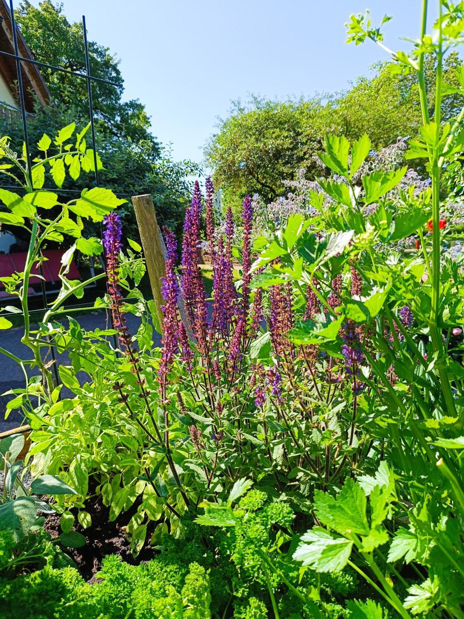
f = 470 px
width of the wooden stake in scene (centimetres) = 3.6
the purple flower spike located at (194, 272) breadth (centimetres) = 2.5
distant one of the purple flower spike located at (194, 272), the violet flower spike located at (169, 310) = purple flower spike
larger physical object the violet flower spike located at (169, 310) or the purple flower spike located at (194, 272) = purple flower spike
